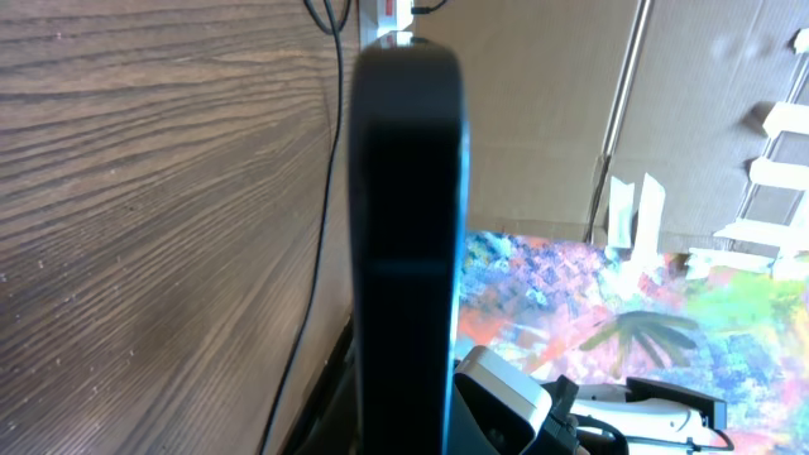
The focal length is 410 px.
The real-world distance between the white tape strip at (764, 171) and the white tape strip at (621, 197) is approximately 283 mm.
